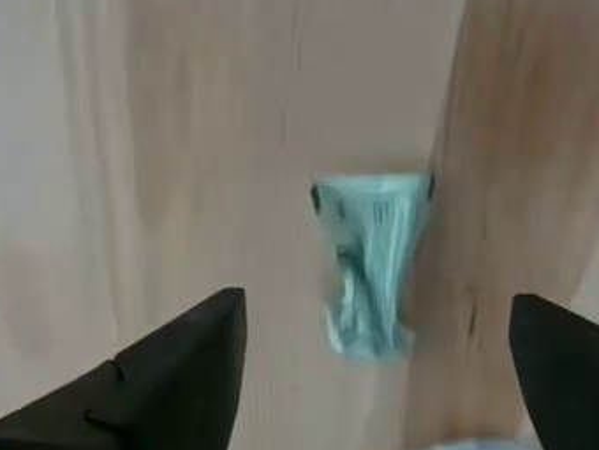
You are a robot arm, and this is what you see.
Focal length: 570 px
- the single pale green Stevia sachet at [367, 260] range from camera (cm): 14.6
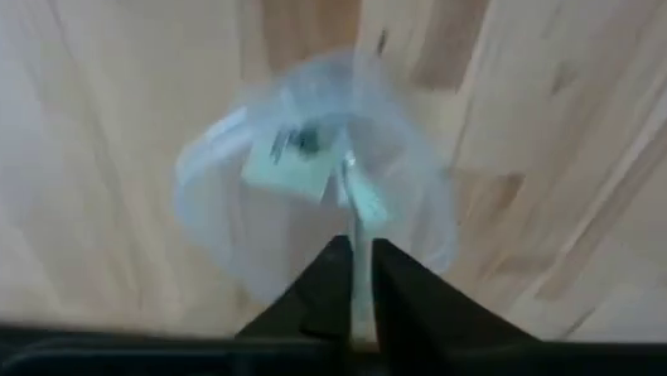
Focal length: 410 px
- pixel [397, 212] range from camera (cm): 21.1
